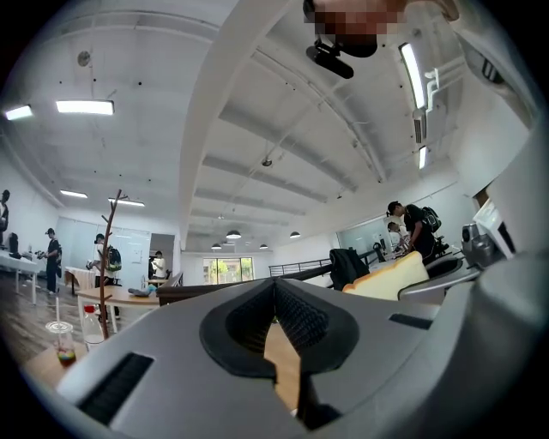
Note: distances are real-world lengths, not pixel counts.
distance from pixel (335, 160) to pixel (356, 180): 1.7 m
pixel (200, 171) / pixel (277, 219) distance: 4.3 m
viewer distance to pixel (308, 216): 6.3 m
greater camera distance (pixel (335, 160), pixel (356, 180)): pixel (356, 180)
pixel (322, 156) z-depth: 3.2 m
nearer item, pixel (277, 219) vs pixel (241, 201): pixel (241, 201)
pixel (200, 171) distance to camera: 3.3 m
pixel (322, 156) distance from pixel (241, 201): 3.3 m
